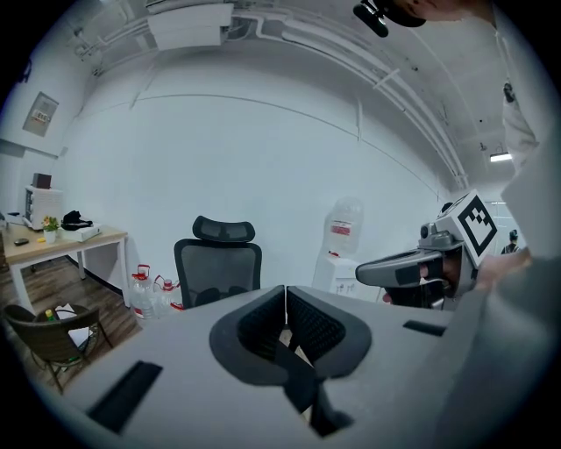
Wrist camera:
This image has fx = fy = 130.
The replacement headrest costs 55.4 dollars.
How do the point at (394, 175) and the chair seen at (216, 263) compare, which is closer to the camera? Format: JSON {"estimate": "chair seen at (216, 263)"}
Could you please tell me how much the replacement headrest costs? 55.4 dollars
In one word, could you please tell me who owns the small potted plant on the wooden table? Unknown
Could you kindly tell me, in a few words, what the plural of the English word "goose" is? It is "geese".
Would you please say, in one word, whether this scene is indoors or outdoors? Indoors
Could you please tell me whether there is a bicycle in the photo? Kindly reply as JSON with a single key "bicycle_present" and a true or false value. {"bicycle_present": false}
